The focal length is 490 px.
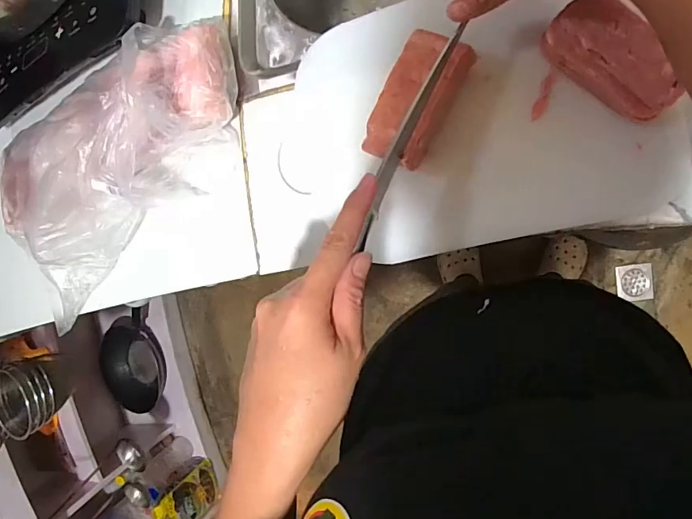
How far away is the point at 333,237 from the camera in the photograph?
0.892 ft

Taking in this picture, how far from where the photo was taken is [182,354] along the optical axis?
1432mm

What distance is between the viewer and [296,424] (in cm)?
25.2

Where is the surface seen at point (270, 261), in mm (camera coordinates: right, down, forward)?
(-63, 1, 404)

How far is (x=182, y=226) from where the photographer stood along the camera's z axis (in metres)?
0.428

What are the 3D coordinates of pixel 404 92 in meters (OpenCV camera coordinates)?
(0.032, -0.108, 0.303)

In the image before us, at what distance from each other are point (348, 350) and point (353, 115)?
190mm

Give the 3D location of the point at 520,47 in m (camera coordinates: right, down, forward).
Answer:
(0.115, -0.159, 0.318)

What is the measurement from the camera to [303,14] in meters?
0.475

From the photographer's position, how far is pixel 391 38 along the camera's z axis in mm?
348

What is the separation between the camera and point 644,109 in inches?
10.63

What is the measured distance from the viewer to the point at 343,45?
0.361 m

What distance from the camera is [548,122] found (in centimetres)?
31.9
